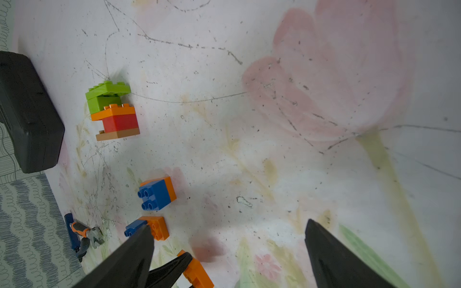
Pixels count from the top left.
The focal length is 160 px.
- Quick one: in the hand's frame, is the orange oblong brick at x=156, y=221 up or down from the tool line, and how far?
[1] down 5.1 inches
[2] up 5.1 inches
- 1
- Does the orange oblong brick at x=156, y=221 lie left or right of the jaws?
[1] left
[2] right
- 1
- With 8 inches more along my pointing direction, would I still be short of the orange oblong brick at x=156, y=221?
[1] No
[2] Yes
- 1
